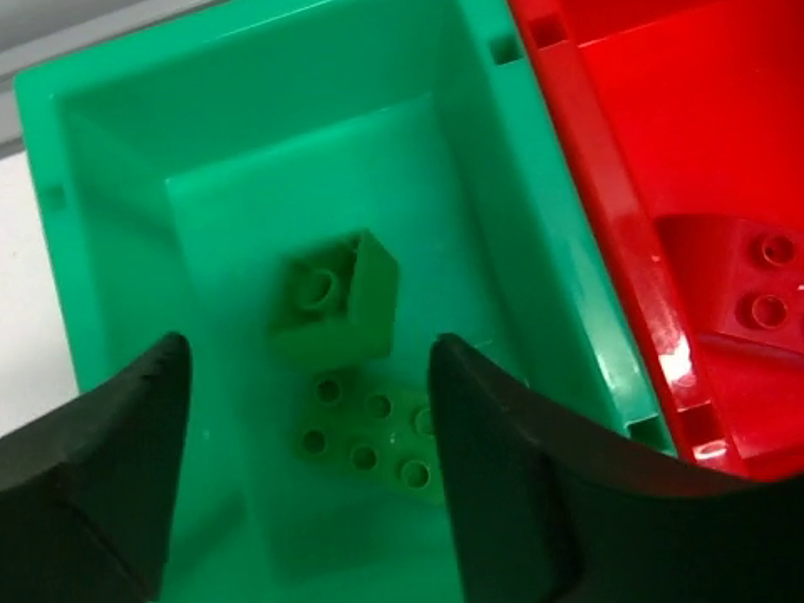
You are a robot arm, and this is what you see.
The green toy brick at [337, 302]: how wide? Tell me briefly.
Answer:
About 36 mm.
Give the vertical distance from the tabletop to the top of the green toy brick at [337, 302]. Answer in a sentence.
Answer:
Its top is 40 mm up.
